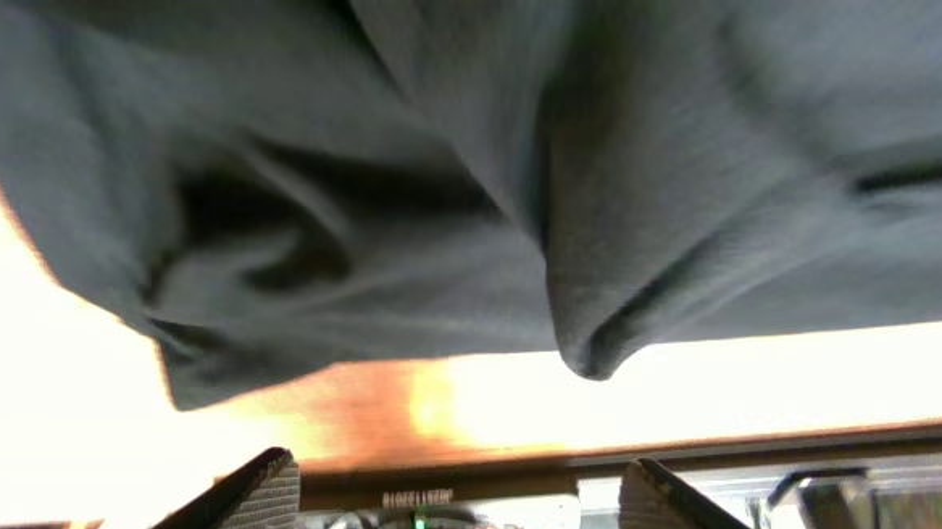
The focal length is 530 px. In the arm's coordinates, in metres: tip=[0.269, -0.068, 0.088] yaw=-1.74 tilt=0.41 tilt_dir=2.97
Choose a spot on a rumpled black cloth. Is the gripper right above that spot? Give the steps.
Rumpled black cloth: pixel (478, 178)
Spot straight below the gripper: (463, 159)
Offset right in the picture ≈ 0.004 m
Offset up in the picture ≈ -0.008 m
Picture right, in the arm's axes = (cos(yaw), sin(yaw)) = (cos(-1.74), sin(-1.74)) = (-0.168, -0.986)
Picture up, in the arm's axes = (-sin(yaw), cos(yaw)) = (0.986, -0.168)
Move = offset right × picture right + offset up × picture up = 0.004 × (-0.168, -0.986) + (-0.008) × (0.986, -0.168) = (-0.009, -0.003) m
New position = tip + move = (0.269, -0.068) + (-0.009, -0.003) = (0.260, -0.071) m
Distance to move = √((-0.009)² + (-0.003)²) = 0.009 m
Lined up (within 0.02 m)? 0.009 < 0.02, so yes
